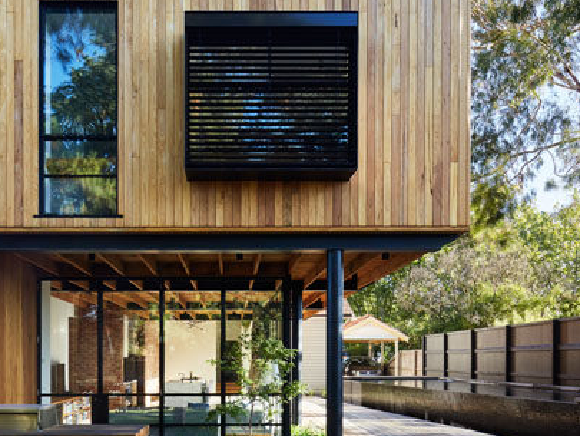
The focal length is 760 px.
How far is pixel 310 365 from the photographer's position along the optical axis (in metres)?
26.4

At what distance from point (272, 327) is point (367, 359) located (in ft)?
82.5

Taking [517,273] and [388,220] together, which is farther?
[517,273]

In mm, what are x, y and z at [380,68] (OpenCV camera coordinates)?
(926, -1552, 7902)

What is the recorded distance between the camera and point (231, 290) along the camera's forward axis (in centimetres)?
1051

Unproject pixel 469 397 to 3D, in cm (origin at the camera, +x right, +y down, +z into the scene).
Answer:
(323, 326, 1409)

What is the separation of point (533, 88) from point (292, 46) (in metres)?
11.4

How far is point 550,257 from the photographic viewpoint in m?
34.8

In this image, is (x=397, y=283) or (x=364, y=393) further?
(x=397, y=283)

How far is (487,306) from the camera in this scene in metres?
28.3

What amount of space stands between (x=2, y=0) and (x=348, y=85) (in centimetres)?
368

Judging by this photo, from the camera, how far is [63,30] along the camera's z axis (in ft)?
25.4

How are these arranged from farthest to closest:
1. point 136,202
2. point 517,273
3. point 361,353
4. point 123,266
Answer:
point 361,353, point 517,273, point 123,266, point 136,202

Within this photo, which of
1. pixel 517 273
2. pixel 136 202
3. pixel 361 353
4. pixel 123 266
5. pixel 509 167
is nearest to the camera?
pixel 136 202

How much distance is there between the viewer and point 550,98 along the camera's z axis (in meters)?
19.4

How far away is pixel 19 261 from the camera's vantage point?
8942 mm

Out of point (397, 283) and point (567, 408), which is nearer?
point (567, 408)

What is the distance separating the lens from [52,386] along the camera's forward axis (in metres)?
9.73

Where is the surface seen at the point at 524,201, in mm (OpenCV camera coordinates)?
(5869, -422, 19524)

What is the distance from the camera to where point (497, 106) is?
18673 mm

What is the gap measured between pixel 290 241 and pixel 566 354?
8769 mm

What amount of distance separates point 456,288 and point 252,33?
25632 millimetres

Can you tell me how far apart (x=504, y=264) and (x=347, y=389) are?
12.1 meters
